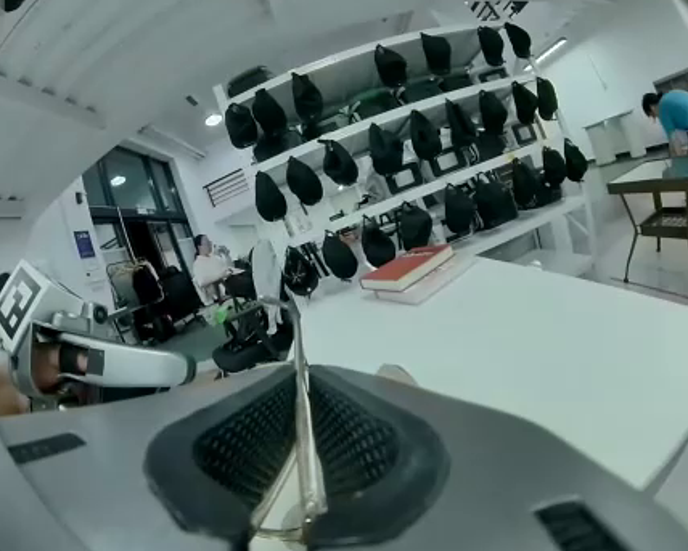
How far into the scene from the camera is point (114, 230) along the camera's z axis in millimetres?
3214

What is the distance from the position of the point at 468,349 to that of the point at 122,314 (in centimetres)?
389.4

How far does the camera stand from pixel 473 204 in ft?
3.654

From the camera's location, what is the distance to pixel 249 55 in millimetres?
1393

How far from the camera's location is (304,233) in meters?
1.166

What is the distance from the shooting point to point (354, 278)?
1.241m

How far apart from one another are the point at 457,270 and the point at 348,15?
232.6 centimetres

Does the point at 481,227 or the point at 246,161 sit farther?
the point at 481,227

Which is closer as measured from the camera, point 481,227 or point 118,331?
point 481,227

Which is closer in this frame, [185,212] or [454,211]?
[454,211]

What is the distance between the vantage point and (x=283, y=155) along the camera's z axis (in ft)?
3.481

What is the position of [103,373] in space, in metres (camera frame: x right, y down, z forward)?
(-0.164, 0.077, 0.120)

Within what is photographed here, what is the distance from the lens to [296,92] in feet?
3.132

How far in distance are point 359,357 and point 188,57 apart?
2.377m

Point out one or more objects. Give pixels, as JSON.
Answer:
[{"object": "thin clear bar", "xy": [301, 355]}]

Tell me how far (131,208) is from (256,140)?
15.246ft

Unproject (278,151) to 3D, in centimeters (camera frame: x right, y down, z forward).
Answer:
(-33.9, -65.9, 115.5)

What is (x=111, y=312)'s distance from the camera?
2.559m
